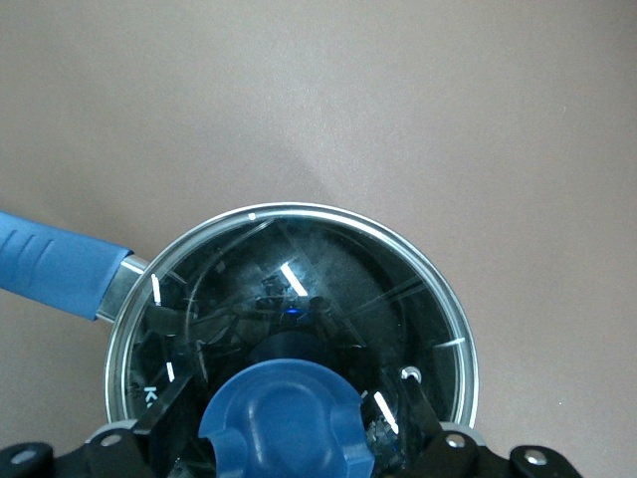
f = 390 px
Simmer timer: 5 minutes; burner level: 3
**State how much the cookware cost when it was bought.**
I can't tell its price from the photo.

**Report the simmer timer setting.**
5 minutes

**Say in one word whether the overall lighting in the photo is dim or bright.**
Dim

**Depth of the blue knob at (284, 423) from the viewer? Answer in mm. No need to be exact. Say it as you would aloud.**
one hundred thirty-two millimetres

**Distance of the point at (326, 170) from the lens? Answer in mm. No need to be exact. Say it as you would aloud.**
two hundred fifty-six millimetres

**What's the distance from my viewpoint to the point at (564, 54)? Answer in mm. No need to be exact. Say it as you would aloud.**
two hundred fifty-five millimetres

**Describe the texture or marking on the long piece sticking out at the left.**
Short curved grooves

